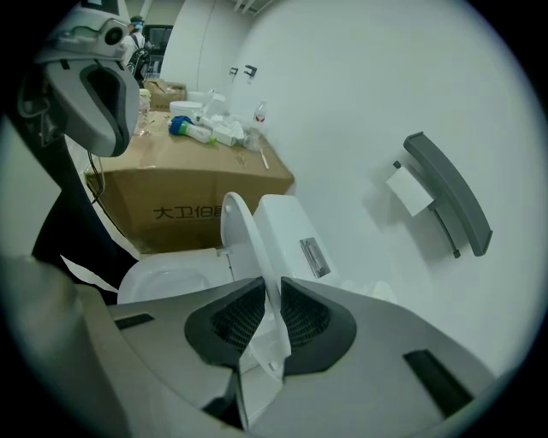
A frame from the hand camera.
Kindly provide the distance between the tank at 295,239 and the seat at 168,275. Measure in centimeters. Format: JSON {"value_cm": 43.3}
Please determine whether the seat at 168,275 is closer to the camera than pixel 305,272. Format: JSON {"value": false}
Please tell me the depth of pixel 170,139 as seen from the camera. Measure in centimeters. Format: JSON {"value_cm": 40.6}
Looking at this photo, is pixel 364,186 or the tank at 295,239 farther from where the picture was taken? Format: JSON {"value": "pixel 364,186"}
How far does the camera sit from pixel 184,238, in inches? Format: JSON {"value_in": 25.3}
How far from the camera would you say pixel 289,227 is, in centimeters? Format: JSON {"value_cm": 28.4}
